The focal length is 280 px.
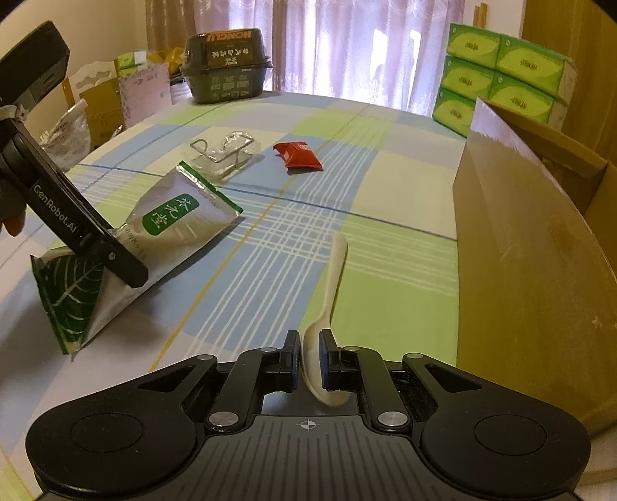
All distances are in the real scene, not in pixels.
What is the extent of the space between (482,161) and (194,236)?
0.246 metres

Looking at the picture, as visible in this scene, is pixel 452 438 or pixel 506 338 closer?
pixel 452 438

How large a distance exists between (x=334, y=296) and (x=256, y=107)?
48.9 centimetres

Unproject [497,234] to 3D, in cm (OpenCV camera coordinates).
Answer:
(11.6, -2.0, 14.9)

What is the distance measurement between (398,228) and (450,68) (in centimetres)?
46.1

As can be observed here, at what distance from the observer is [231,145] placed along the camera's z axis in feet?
1.065

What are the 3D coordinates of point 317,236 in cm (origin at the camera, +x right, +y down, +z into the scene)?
(0.9, -2.6, 25.0)

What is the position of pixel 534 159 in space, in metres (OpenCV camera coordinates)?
(0.113, -0.053, 0.103)

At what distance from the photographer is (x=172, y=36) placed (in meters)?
1.210

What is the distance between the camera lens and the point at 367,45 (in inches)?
42.46

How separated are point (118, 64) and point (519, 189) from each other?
5.528 ft

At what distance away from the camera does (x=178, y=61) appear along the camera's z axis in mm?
1135

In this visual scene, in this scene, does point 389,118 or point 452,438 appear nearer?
point 452,438

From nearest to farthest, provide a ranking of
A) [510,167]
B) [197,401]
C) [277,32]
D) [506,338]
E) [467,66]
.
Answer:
[197,401] < [506,338] < [510,167] < [467,66] < [277,32]

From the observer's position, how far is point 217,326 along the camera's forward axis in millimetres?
182

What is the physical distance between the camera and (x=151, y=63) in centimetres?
101.3

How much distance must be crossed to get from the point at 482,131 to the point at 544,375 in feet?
0.735

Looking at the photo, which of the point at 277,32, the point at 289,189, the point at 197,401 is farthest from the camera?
the point at 277,32

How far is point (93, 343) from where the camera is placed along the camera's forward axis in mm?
160

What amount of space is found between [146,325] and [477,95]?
61.8 cm

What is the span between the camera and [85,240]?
0.119 meters

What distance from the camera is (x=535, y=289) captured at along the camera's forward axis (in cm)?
9.1

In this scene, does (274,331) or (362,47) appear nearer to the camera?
(274,331)
